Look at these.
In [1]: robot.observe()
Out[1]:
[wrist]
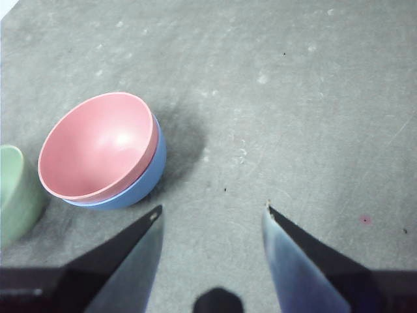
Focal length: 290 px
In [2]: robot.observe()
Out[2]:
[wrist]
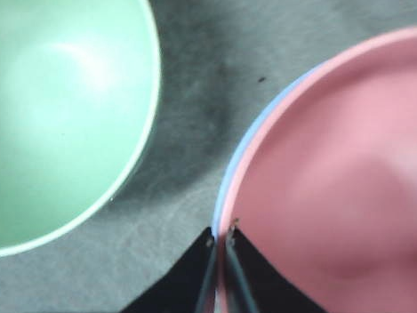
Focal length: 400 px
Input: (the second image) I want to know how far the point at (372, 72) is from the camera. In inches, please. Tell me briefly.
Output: About 6.0 in from the camera.
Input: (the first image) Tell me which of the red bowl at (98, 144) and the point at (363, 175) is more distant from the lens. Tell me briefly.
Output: Farther: the red bowl at (98, 144)
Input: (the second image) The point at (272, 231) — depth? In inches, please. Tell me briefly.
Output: Depth: 6.7 in.
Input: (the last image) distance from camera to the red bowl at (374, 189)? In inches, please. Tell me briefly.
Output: 7.2 in from the camera.
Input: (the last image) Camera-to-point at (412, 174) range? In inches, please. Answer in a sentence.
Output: I'd say 7.1 in.
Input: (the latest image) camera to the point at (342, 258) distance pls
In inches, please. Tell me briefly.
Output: Close to 7.2 in.
